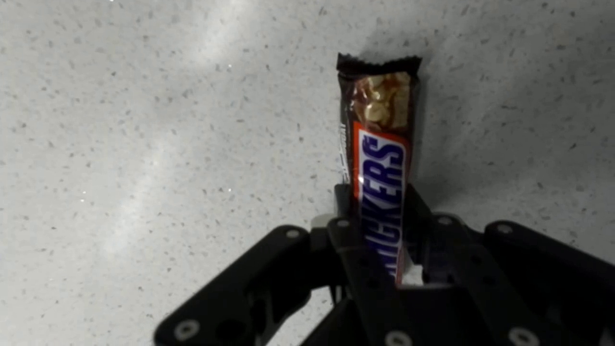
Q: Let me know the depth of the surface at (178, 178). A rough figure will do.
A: 0.18 m.
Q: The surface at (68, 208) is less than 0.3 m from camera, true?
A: Yes.
